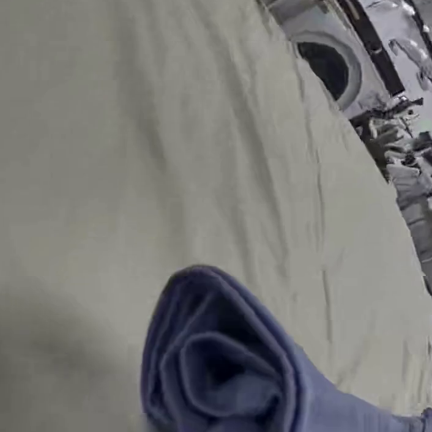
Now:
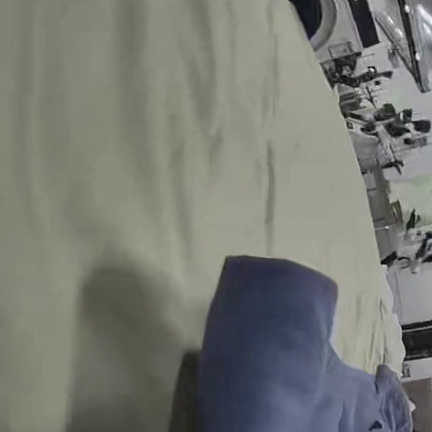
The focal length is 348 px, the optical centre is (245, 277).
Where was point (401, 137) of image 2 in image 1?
out of view
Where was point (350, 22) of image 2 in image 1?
[375, 75]
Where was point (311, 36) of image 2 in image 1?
[340, 97]
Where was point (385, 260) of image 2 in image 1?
out of view
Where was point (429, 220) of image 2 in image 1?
out of view
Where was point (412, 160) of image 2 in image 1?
out of view
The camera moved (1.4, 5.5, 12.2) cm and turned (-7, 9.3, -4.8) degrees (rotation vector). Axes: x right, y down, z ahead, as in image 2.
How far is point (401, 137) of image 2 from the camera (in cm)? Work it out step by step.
In image 1: out of view, so can't triangulate
Depth by eye ≈ 406.5 cm
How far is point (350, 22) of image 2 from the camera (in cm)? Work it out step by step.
In image 1: (375, 75)
Lens distortion: too large to triangulate
Depth by eye ≈ 119.2 cm
